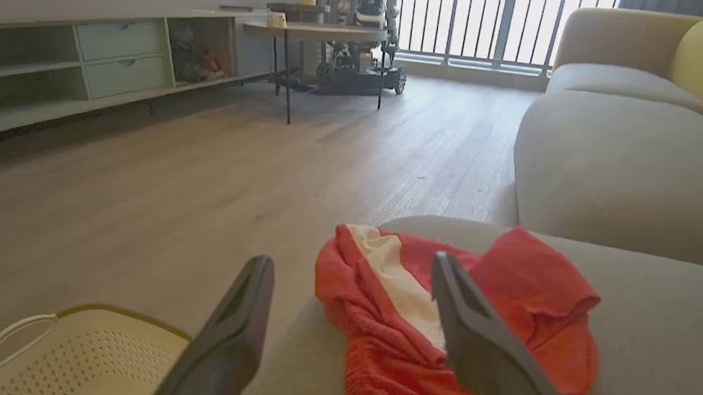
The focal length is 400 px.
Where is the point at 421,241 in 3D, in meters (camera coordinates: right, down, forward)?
(0.066, 0.042, 0.385)

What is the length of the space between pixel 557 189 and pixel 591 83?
1.171 metres

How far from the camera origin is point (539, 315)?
0.284 meters

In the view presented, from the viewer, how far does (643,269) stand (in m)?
0.402

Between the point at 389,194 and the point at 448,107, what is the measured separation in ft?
4.208

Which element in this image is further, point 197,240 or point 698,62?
point 698,62

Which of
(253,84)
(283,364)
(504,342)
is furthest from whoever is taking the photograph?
(253,84)

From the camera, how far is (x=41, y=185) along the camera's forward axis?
4.288 feet

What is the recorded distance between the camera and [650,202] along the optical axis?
2.014ft

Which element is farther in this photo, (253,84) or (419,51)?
(419,51)

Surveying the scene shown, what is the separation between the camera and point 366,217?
3.927ft

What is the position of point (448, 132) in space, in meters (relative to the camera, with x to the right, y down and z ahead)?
(0.473, -0.315, 1.968)

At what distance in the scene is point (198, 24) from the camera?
2160 millimetres

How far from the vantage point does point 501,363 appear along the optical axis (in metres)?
0.069

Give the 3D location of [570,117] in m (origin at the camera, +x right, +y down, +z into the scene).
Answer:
(0.574, -0.211, 1.060)

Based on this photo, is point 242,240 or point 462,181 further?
point 462,181

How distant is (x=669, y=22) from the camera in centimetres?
200.7

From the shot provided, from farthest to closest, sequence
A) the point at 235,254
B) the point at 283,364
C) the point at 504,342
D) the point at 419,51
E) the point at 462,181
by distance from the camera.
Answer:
the point at 419,51 → the point at 462,181 → the point at 235,254 → the point at 283,364 → the point at 504,342

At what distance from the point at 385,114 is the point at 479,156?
69.6 centimetres

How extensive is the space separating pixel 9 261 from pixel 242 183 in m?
0.665

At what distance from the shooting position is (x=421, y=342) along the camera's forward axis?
251 millimetres

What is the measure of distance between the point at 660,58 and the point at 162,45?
8.069 ft

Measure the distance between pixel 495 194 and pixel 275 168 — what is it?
79.4cm
